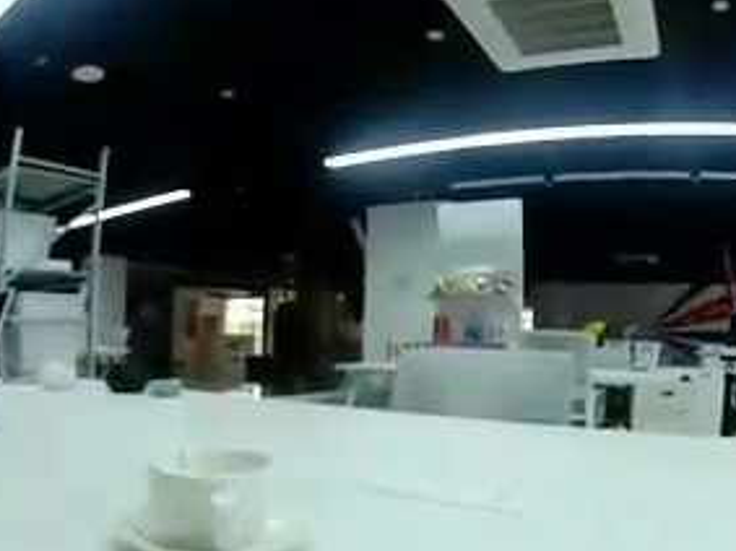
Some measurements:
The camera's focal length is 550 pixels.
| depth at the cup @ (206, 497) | 354 mm |
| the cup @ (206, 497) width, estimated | 86 mm |
